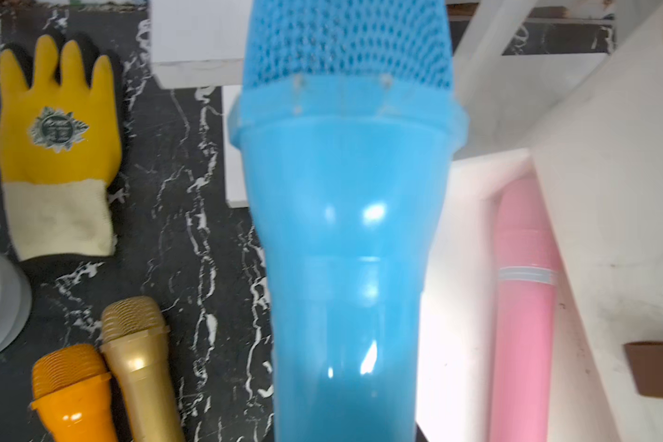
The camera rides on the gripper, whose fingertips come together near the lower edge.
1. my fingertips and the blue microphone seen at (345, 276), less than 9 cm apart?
yes
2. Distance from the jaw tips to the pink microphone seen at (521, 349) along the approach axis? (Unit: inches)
approximately 3.7 in
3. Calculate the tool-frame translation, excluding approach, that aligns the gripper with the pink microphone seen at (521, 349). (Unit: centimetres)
11.4 cm right / 5.3 cm down
